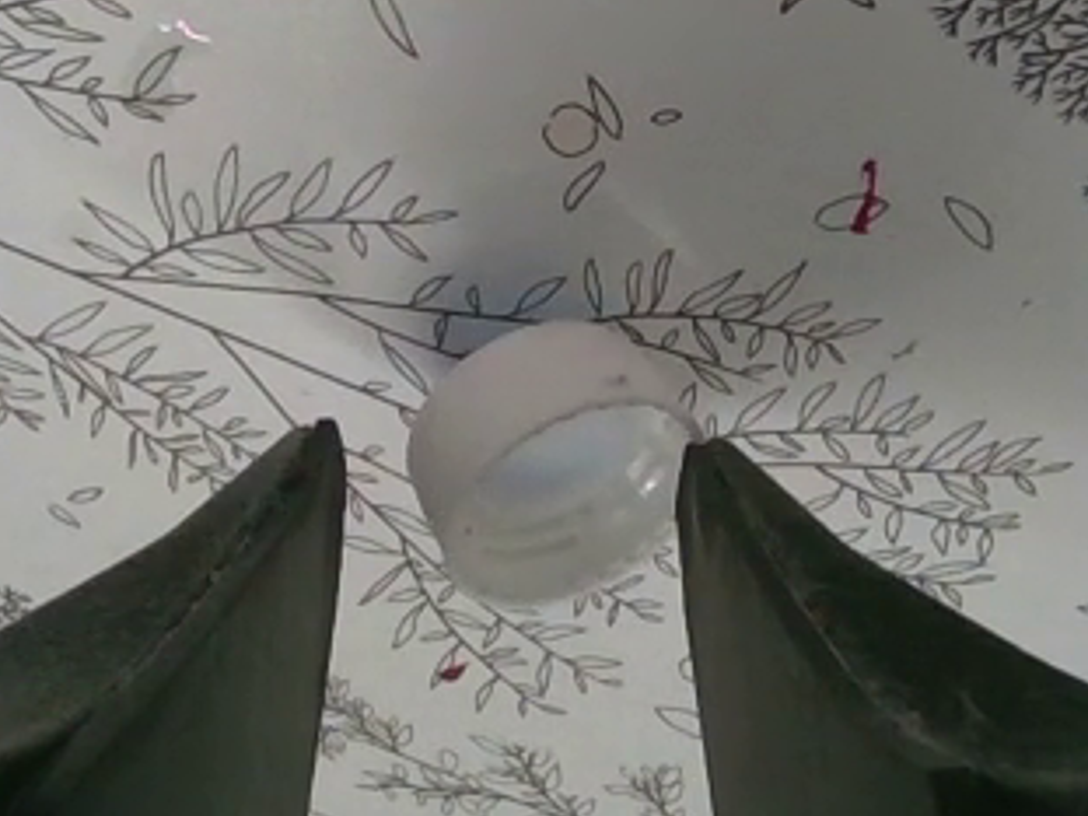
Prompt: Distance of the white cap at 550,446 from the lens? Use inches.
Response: 5.6 in

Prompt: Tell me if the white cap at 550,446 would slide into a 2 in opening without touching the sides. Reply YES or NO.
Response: YES

